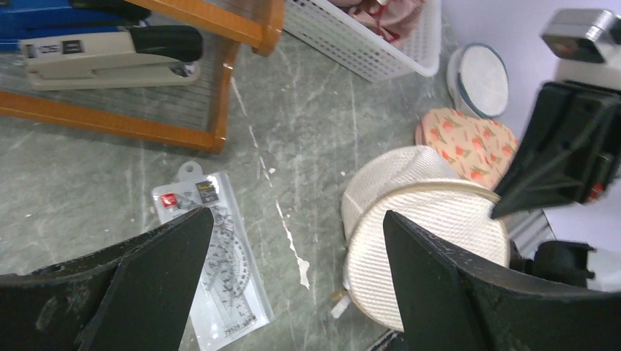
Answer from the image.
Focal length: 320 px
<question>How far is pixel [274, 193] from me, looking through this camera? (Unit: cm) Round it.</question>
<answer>39 cm</answer>
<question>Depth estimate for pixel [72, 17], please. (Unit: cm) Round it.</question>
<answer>27 cm</answer>
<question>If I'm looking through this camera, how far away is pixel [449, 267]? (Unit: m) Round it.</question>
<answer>0.08 m</answer>
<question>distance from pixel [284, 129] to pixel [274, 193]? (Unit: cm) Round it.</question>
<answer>9 cm</answer>
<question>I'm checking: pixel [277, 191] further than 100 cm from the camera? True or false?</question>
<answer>false</answer>
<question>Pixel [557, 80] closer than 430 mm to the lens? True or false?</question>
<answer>true</answer>
